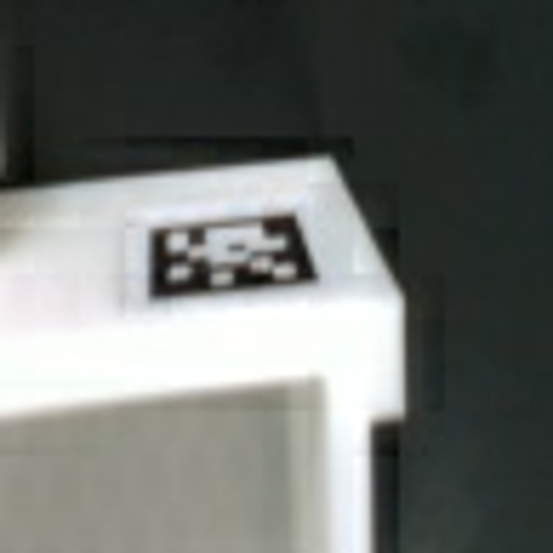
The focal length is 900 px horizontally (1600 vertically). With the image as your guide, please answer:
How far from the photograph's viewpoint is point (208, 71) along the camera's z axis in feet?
0.458

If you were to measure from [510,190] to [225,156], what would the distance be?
47 millimetres

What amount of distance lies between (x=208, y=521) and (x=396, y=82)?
0.050 metres

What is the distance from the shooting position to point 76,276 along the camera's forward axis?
109 millimetres

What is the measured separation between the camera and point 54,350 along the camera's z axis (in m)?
0.096

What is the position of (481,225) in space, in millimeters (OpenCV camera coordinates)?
(33, -5, 149)

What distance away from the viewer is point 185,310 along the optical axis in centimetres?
9.8

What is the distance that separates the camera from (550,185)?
0.150 meters

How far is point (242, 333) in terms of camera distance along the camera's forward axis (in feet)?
0.319

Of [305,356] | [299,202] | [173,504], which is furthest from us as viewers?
[173,504]

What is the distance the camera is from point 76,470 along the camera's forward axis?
14.3 centimetres

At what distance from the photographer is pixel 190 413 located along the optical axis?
0.144 metres

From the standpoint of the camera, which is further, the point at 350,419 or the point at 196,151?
the point at 196,151

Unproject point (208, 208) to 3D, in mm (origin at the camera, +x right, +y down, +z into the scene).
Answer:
(-10, -5, 126)

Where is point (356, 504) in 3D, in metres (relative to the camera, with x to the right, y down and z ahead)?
(0.009, 0.014, 0.101)

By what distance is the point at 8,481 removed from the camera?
142 mm

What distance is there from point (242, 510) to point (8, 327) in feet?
0.192

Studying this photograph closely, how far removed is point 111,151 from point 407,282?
0.050 metres

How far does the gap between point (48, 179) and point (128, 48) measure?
1.7 centimetres

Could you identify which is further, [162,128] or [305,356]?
[162,128]

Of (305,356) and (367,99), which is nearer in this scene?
(305,356)

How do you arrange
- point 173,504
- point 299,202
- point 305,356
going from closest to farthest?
1. point 305,356
2. point 299,202
3. point 173,504
